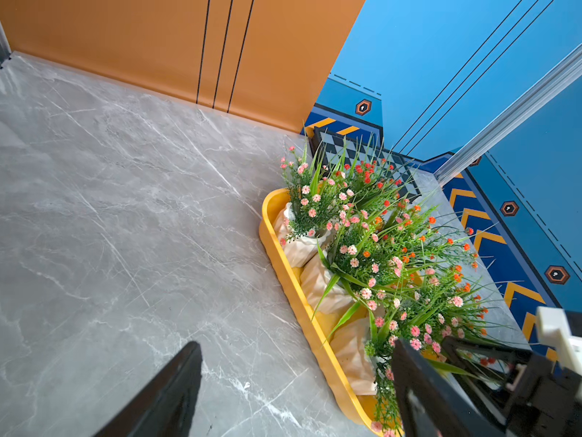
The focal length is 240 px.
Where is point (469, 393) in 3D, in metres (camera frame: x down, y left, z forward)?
(0.168, -0.184, 0.248)

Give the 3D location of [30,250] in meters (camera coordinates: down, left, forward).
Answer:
(0.036, 0.313, 0.303)

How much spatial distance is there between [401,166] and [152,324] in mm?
700

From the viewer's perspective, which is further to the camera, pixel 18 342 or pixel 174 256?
pixel 174 256

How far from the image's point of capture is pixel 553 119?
25.33 inches

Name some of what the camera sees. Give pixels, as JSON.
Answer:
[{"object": "white pots", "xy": [319, 283]}]

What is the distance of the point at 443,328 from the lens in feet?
1.02

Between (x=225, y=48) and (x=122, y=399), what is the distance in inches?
22.08

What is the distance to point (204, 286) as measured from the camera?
36.0cm

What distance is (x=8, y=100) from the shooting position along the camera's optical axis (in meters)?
0.39

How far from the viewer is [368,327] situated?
316 mm

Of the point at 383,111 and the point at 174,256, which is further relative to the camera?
the point at 383,111

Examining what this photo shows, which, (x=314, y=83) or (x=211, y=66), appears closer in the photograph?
(x=211, y=66)

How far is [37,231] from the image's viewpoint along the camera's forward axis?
31.6cm

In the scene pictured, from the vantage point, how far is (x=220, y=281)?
1.219 ft

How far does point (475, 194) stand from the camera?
0.81m

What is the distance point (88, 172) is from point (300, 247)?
1.110 ft

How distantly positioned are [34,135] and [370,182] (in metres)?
0.51
